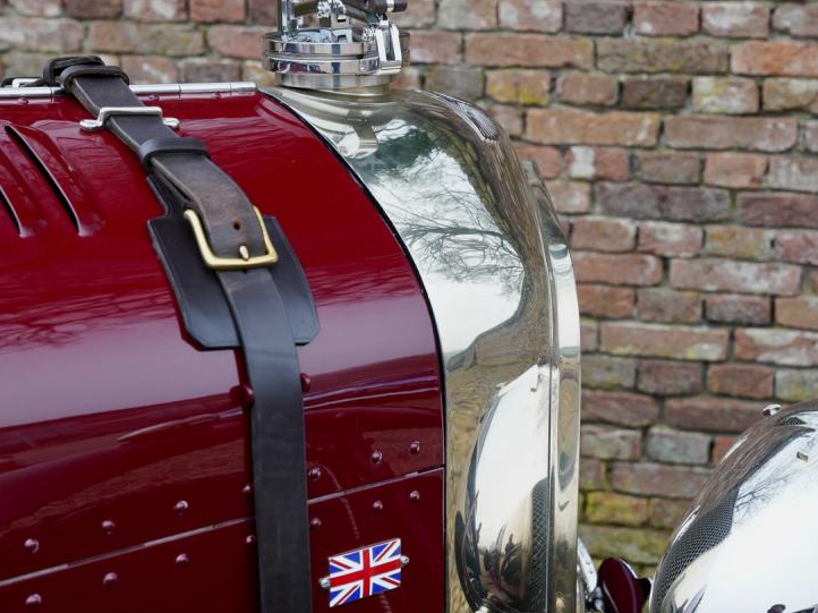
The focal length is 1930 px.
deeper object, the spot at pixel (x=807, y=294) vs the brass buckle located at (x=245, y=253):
spot at pixel (x=807, y=294)
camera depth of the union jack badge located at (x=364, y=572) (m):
1.33
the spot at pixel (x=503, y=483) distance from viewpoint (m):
1.38
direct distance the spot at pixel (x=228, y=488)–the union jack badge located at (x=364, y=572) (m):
0.13
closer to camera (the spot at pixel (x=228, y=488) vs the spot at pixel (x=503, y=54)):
spot at pixel (x=228, y=488)
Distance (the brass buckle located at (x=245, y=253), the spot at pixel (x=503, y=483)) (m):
0.25
